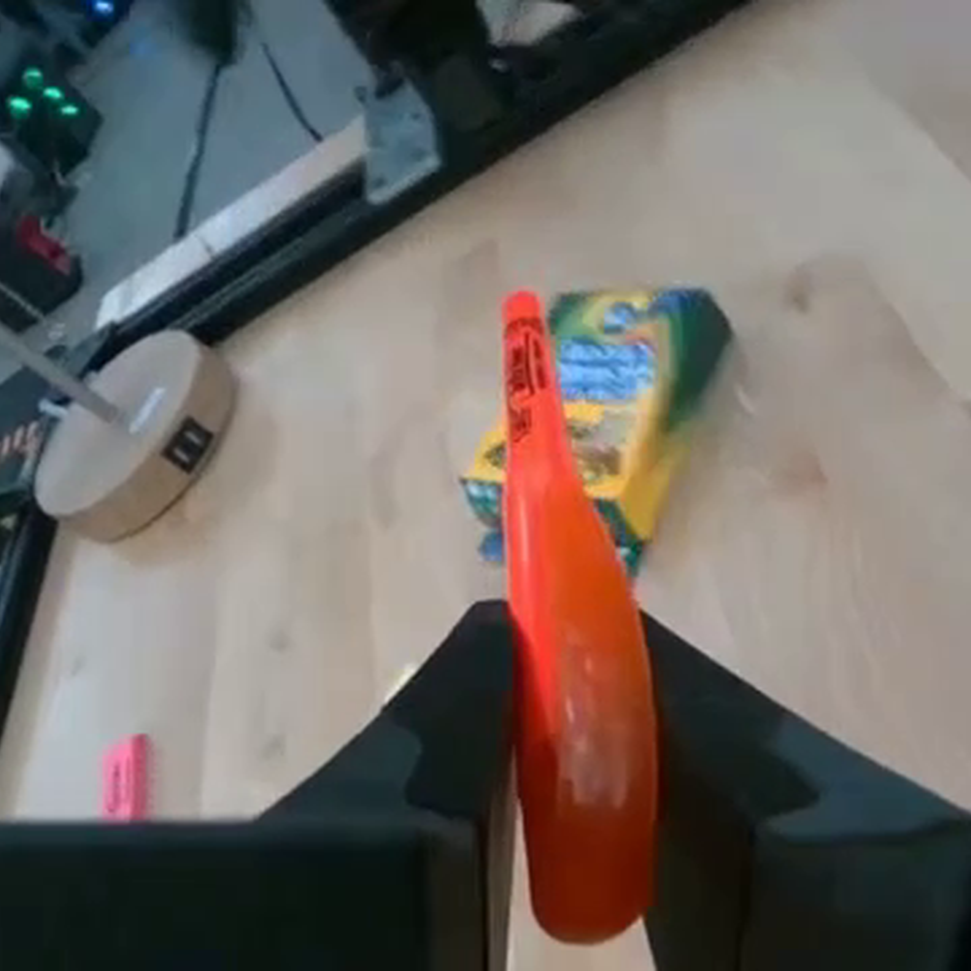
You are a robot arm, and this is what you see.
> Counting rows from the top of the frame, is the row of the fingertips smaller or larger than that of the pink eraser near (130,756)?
smaller
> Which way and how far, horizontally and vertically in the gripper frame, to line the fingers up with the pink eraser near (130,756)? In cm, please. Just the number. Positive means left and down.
(+17.2, +19.5)
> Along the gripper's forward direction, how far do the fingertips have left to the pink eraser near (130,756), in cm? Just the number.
23.8
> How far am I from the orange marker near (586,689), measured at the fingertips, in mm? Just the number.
28
